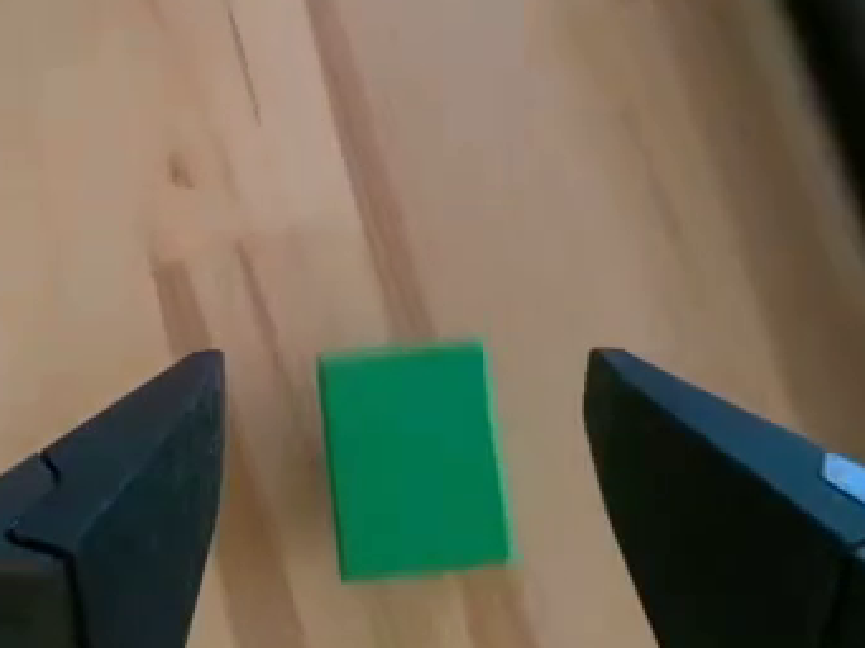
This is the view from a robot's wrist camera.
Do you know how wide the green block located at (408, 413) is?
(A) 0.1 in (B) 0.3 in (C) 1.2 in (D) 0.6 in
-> C
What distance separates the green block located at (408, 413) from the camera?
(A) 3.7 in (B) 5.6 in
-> B
